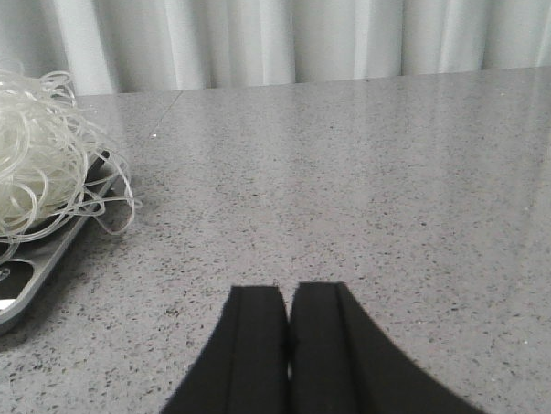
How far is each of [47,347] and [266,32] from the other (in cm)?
54.2

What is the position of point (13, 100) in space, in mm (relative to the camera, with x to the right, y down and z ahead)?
(-169, -69, 292)

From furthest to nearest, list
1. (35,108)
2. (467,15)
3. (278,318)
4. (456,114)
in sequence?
(467,15), (456,114), (35,108), (278,318)

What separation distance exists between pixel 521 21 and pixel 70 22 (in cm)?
64.9

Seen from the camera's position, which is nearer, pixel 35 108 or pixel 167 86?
pixel 35 108

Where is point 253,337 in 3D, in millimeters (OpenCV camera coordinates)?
(-4, 25, 86)

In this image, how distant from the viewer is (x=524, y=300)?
237 millimetres

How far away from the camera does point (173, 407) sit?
6.8 cm

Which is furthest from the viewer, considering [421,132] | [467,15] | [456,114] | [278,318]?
[467,15]

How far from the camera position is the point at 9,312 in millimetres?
222

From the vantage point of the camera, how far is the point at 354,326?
87 millimetres

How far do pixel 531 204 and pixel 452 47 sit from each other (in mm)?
423

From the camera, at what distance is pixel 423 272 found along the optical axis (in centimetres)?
26.1

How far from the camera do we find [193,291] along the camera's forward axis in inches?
10.21

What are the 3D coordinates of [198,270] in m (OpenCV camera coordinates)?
(-0.047, 0.039, 0.277)

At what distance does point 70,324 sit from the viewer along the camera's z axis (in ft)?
0.789

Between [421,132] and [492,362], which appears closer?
[492,362]

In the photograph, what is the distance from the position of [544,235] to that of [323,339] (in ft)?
0.845

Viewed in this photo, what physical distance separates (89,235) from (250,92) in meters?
0.387

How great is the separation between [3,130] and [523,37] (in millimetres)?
687

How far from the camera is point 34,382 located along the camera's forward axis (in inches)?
8.21

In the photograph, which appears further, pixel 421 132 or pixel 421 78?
pixel 421 78

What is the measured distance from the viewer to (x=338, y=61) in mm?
690
